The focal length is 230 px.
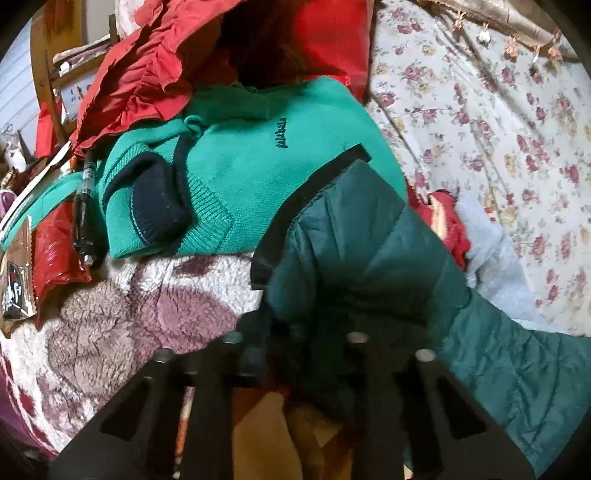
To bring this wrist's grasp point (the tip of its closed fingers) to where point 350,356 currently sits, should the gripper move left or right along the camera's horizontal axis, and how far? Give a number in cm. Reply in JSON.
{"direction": "right", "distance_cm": 2.2}

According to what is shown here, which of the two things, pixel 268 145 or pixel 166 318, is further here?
pixel 268 145

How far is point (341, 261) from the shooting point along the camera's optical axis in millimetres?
113

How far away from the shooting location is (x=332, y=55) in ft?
0.70

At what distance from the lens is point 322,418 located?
10.3 centimetres

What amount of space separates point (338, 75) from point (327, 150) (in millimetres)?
160

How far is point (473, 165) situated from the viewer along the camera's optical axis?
20.5 centimetres

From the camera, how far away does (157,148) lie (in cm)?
12.3

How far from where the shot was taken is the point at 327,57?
0.21 meters

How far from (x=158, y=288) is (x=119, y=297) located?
0.03 m

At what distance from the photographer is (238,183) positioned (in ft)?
0.42

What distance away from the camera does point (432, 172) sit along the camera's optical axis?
0.799 ft

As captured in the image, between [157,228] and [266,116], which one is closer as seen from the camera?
[157,228]

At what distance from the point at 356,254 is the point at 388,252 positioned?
0.02m

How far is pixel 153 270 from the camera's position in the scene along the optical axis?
0.11 metres

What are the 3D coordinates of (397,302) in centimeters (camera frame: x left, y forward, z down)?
(-6.0, 11.8, 3.5)

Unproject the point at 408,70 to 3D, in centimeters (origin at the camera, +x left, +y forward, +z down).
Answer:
(-17.3, 23.5, -25.6)

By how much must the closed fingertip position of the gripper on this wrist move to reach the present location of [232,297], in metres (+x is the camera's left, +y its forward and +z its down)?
(0.033, -0.011, -0.004)

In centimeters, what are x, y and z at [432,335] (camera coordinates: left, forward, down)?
(-9.5, 12.3, 6.4)

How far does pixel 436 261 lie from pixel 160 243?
16.5cm

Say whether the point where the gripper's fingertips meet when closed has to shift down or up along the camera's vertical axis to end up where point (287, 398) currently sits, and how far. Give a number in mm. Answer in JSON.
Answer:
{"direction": "down", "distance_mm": 46}

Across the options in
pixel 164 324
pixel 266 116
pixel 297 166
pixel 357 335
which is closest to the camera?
pixel 357 335

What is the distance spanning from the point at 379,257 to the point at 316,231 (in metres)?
0.04

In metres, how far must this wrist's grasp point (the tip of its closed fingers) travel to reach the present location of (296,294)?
0.03

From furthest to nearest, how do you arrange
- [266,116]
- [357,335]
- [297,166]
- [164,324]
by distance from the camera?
[266,116] > [297,166] > [164,324] > [357,335]

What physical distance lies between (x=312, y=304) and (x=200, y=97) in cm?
18.5
